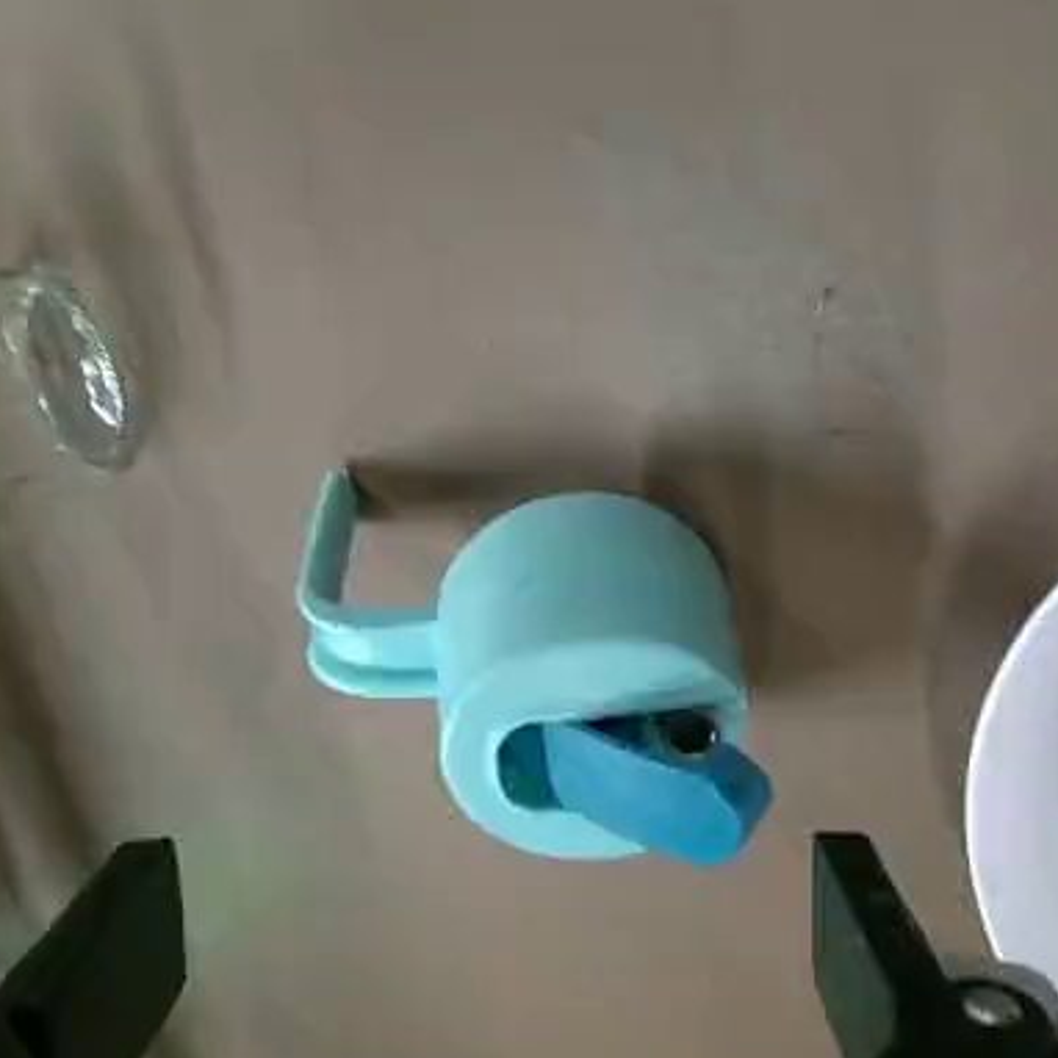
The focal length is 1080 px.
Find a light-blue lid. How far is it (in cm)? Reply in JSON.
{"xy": [577, 677], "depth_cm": 19.3}
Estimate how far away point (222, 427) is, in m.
0.346
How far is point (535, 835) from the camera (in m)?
0.208
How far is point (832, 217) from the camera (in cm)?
19.2
